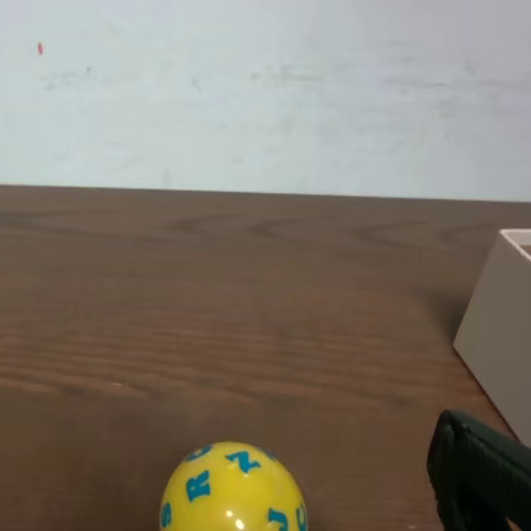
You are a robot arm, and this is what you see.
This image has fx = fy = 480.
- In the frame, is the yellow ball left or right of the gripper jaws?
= right
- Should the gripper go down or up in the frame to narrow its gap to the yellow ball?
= down
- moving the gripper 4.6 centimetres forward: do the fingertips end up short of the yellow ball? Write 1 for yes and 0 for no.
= 1
